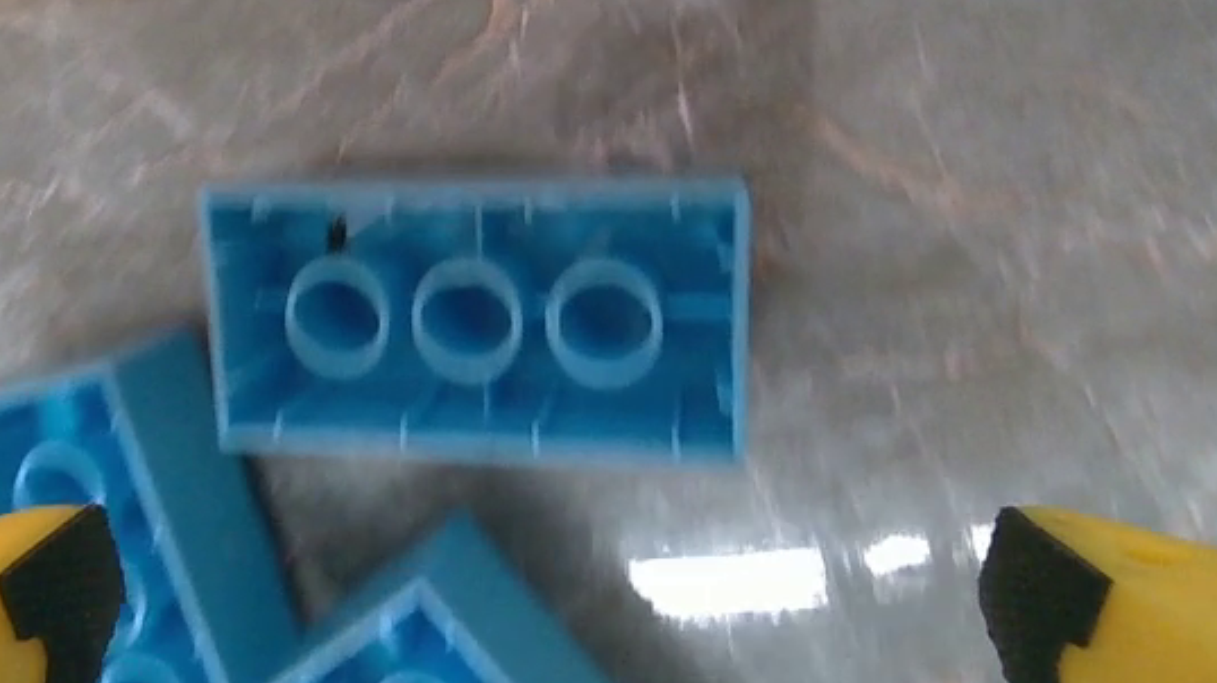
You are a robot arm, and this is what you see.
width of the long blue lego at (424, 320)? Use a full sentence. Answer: In reality, the long blue lego at (424, 320) is 3.3 centimeters wide.
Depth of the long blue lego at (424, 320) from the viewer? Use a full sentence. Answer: The long blue lego at (424, 320) appears at a camera distance of 10.3 centimeters.
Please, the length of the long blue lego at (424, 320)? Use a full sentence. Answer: Physically, the long blue lego at (424, 320) is about 6.3 centimeters in length.
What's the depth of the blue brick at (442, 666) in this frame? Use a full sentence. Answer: Along the camera's viewing axis, the blue brick at (442, 666) is 11.3 centimeters out.
